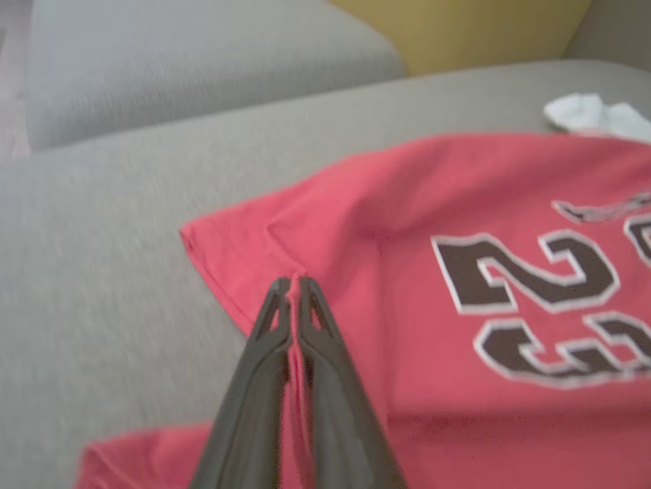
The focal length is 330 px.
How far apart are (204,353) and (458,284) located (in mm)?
116

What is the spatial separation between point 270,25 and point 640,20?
0.609 m

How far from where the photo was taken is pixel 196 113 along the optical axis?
40.9 centimetres

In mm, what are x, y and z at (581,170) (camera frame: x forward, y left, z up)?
(206, -150, 43)

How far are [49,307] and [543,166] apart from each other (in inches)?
10.31

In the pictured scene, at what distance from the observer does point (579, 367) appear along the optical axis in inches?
5.12

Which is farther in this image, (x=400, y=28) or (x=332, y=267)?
(x=400, y=28)

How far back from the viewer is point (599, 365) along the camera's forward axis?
131 millimetres

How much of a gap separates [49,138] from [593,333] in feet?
1.687

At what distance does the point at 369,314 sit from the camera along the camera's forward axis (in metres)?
0.126

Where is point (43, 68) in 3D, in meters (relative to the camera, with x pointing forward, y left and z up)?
(0.386, 0.359, 0.226)

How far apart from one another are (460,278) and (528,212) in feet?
0.221

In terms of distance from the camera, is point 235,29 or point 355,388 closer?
point 355,388

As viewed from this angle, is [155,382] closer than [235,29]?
Yes

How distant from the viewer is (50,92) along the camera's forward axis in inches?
14.08

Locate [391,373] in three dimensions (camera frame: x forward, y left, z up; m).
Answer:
(0.122, -0.024, -0.047)

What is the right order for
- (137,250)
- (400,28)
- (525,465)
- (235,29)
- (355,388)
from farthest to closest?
1. (400,28)
2. (235,29)
3. (137,250)
4. (525,465)
5. (355,388)

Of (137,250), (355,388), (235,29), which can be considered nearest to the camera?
(355,388)

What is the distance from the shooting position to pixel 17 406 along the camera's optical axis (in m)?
0.106

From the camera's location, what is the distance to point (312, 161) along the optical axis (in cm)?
22.5

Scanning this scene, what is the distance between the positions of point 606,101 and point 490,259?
31.5 cm

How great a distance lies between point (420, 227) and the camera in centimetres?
16.9

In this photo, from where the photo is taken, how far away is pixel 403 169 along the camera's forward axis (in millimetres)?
164
